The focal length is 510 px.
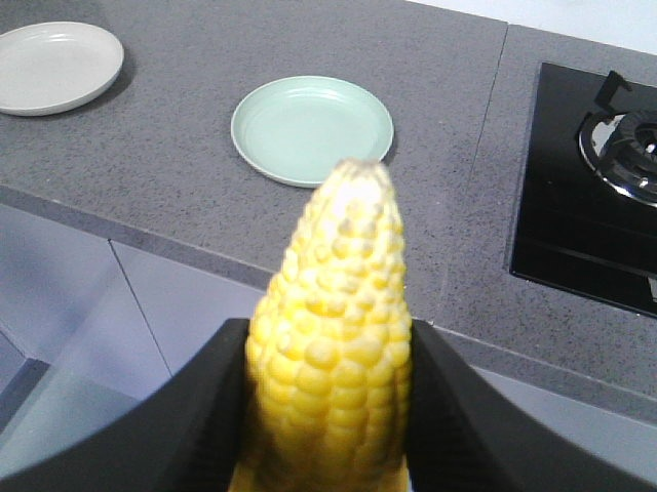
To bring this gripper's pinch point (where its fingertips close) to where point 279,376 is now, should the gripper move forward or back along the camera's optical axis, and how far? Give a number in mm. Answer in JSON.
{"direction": "back", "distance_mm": 23}

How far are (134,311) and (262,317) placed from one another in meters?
0.718

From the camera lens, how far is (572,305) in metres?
0.512

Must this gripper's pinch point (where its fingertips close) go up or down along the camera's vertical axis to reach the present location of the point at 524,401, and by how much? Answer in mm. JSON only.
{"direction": "down", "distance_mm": 151}

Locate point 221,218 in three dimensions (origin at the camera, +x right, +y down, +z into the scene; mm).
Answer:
(-119, -11, 562)

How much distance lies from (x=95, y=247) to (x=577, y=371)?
0.555 meters

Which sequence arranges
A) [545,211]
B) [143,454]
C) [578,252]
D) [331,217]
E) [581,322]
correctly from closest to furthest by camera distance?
[143,454]
[331,217]
[581,322]
[578,252]
[545,211]

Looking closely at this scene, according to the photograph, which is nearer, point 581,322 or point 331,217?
point 331,217

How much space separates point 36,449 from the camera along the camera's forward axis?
1198mm

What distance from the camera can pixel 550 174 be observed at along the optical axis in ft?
2.046

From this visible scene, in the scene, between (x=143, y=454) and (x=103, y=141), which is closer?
(x=143, y=454)

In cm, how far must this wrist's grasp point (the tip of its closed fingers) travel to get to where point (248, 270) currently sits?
42.0

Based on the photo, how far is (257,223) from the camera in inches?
21.99

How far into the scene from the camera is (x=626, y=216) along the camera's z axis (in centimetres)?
58.4

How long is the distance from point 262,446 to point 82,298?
0.787 meters

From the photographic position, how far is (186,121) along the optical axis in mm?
662

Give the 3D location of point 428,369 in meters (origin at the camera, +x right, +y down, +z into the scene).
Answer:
(0.019, 0.026, 0.095)

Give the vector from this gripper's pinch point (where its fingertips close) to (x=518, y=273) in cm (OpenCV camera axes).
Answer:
(19.7, 1.6, 40.8)

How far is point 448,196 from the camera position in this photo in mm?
597

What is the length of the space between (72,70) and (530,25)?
715mm

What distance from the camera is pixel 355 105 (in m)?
0.674

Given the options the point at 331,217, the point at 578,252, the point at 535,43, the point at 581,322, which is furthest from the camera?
the point at 535,43

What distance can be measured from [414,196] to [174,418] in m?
0.537

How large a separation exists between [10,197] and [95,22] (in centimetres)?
35.1

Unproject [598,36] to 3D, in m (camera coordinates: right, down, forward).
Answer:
(0.437, -0.312, 0.828)

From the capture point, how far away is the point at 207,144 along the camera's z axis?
2.088 ft

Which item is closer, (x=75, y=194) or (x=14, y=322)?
(x=75, y=194)
